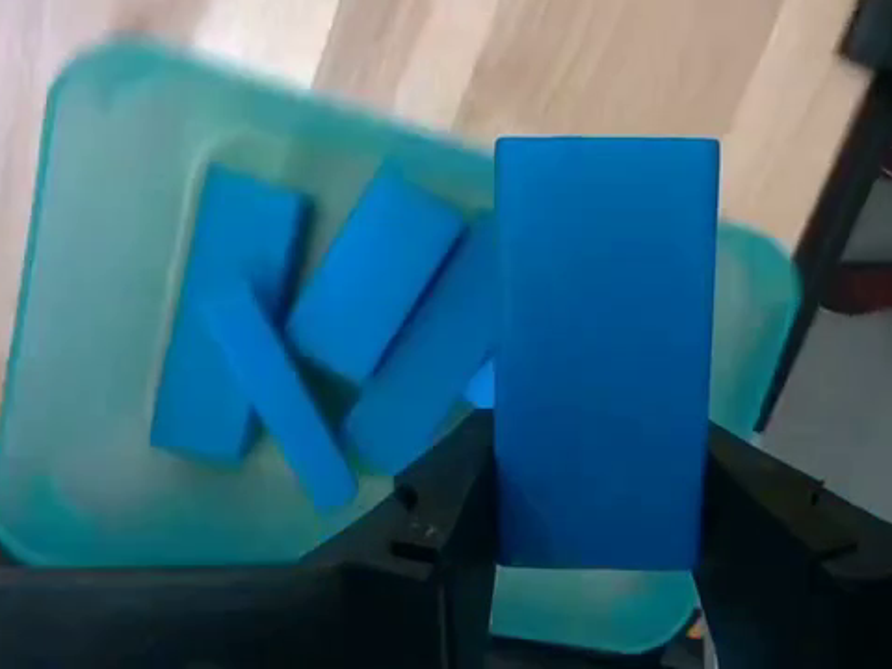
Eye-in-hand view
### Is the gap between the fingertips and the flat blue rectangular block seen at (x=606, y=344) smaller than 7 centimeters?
Yes.

